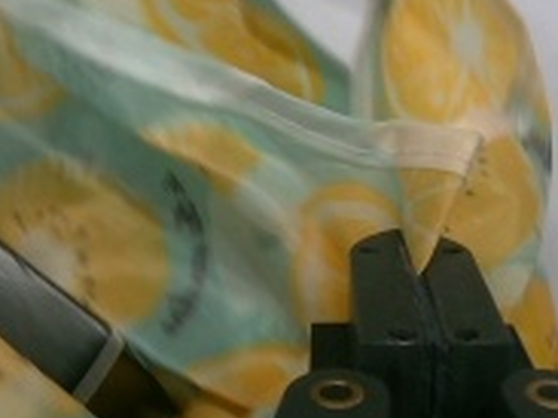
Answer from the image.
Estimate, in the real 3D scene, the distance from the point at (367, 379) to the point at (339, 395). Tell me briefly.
roughly 0.3 cm
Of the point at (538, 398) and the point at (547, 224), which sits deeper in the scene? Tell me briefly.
Probably the point at (547, 224).
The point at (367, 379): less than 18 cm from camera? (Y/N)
Y
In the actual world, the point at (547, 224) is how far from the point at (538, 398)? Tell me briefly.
Just about 10.3 cm.
